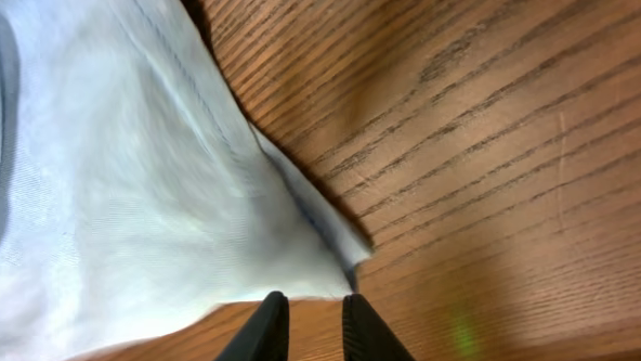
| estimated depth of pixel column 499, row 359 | 19 cm. |
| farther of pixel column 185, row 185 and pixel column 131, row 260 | Pixel column 131, row 260. |
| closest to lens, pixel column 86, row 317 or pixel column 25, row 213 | Pixel column 25, row 213. |
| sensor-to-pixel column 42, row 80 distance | 11 cm. |
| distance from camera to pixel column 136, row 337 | 21 cm. |
